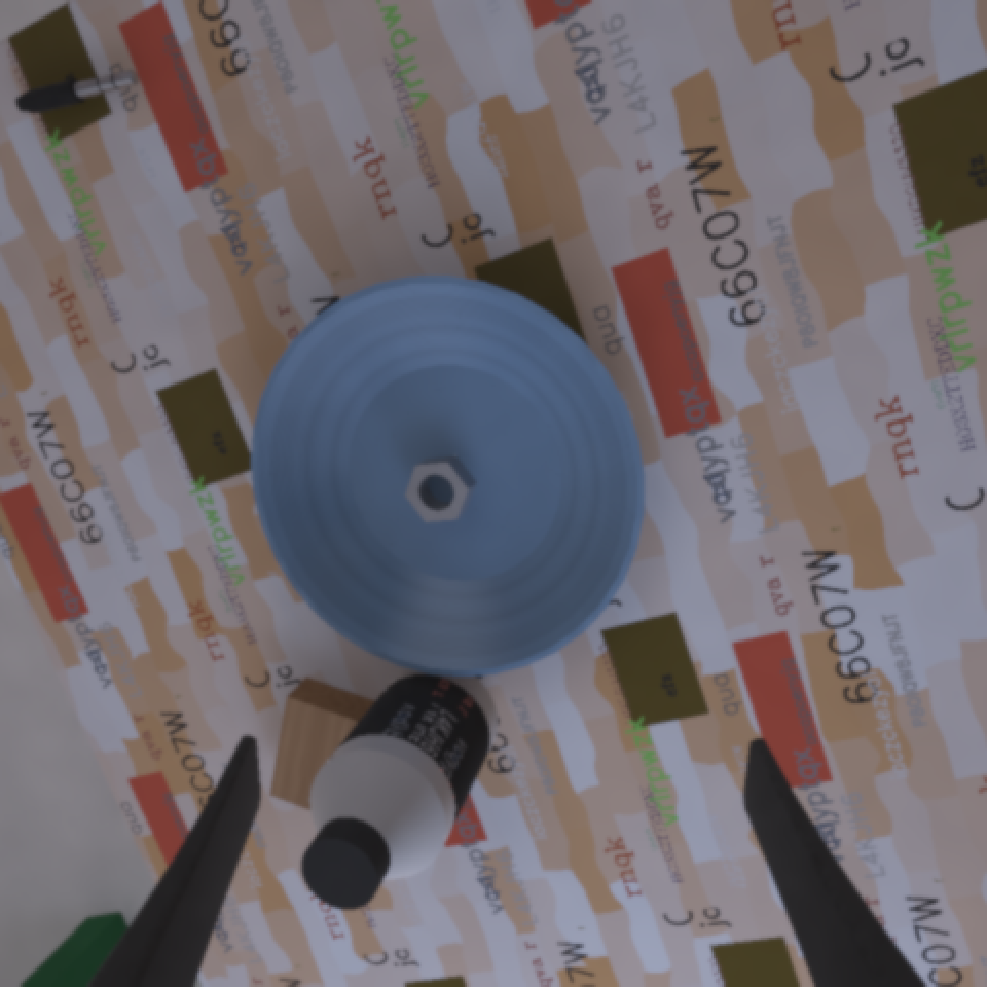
**Question:** distance left right from fingers to the plate seen at x=471, y=406?
**Answer:** 1.1 cm left

**Question:** In the approach direction, what's the distance between the fingertips and the point at x=231, y=636?
**Answer:** approximately 28.0 cm

**Question:** Report fingertip-to-bottle seen at x=397, y=784 range.
**Answer:** approximately 20.9 cm

**Question:** Is the nut seen at x=428, y=500 less than 44 cm from where the fingers end? Reply YES or NO.
**Answer:** YES

**Question:** The point at x=231, y=636, left or right of the fingertips, and how much?
**Answer:** 13.6 cm left

**Question:** Along the line the hand is pointing, how far ahead of the fingertips does the plug seen at x=72, y=91 lie?
**Answer:** approximately 30.4 cm

**Question:** Tell me how far the end effector's fingertips are from the point at x=640, y=147.
**Answer:** approximately 27.5 cm

